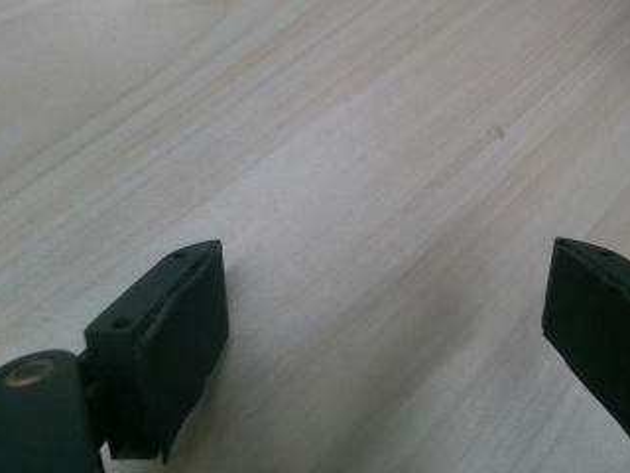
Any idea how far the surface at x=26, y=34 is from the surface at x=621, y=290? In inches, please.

Close to 6.2 inches.

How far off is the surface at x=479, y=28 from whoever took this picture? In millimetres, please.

Roughly 148 millimetres from the viewpoint.

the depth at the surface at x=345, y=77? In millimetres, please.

That's 134 millimetres.

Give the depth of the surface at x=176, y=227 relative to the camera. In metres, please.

The camera is 0.114 metres from the surface at x=176, y=227.

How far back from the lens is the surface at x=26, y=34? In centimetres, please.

Somewhere near 12.5 centimetres.

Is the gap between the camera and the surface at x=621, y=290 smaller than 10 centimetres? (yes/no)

Yes.

